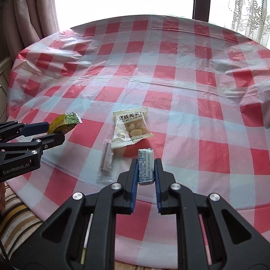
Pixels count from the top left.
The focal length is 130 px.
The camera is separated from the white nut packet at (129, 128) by 198 millimeters.
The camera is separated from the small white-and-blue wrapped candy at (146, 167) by 112 millimeters.
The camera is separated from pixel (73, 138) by 219 millimeters.
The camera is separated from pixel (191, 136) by 197 millimeters.
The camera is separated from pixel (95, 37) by 394 millimeters.
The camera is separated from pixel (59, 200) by 153 millimeters.
